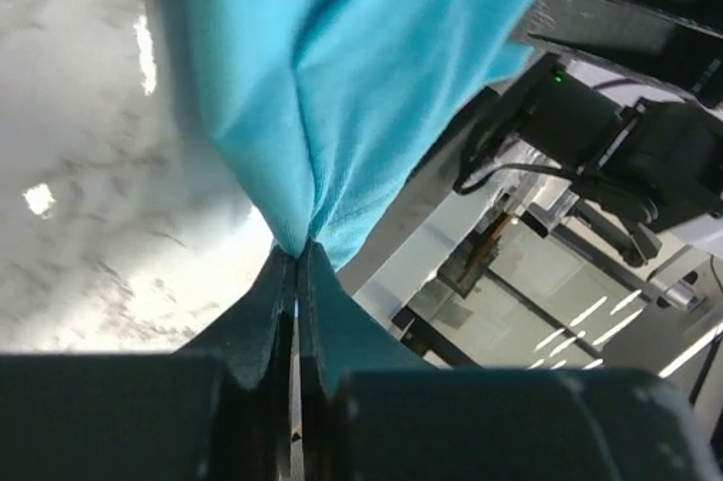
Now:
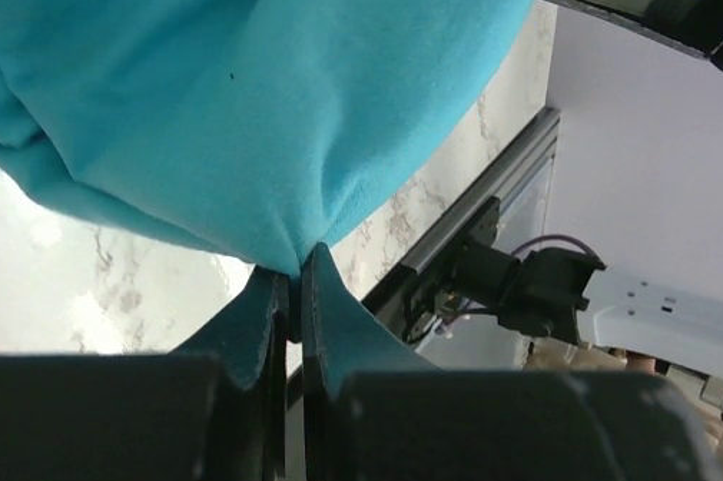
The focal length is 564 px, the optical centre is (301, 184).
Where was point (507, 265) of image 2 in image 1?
[608, 111]
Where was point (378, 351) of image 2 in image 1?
on the gripper
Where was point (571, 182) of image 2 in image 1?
hidden
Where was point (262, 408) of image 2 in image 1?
on the gripper
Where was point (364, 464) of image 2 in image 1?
on the gripper
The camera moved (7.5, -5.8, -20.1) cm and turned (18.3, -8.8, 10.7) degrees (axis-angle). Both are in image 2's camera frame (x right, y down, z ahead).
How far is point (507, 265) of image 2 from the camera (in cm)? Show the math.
In image 1: (608, 111)
Lens distortion: small
Without the rotation = (608, 111) rotated by (-18.3, 8.8, -10.7) degrees = (725, 223)
Parallax in x = 725 - 507 = 218 px
Pixels from centre = 725 - 301 = 424 px
Depth = (focal length * move right - pixels from centre * move ahead) / parallax = (564 * 7.5 - 424 * (-20.1)) / 218 = (4230 - (-8522.4)) / 218 = 12752.4 / 218 = 58.5 cm
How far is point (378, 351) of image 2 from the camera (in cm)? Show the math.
In image 1: it moves with the camera, so can't triangulate
Estimated depth ≈ 7.8 cm
